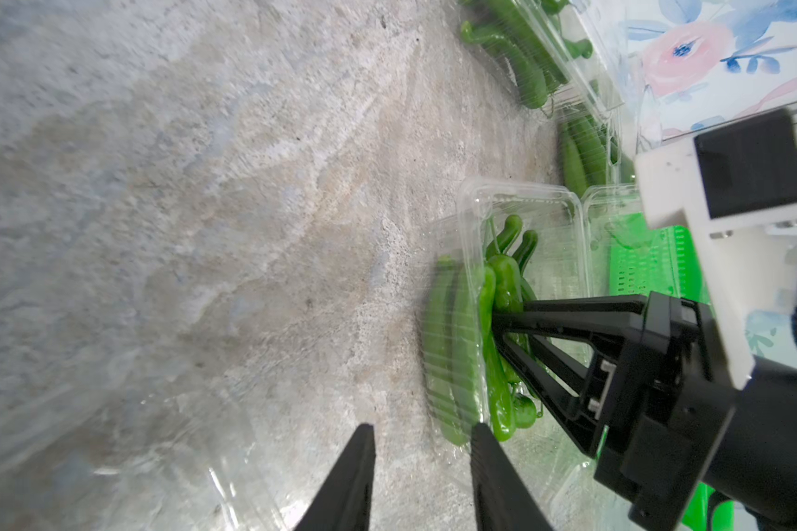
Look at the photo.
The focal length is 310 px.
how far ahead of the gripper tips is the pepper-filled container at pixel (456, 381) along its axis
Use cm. The pepper-filled container at pixel (456, 381) is 5.8 centimeters ahead.
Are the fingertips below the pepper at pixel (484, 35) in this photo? Yes.
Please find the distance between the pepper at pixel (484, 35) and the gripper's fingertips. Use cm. 24.1 centimeters away.
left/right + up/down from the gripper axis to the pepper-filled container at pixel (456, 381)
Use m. In the gripper's own frame, pointing the fingers straight at the pepper-filled container at pixel (456, 381) calls for a shift of 0.017 meters right and 0.042 meters down.
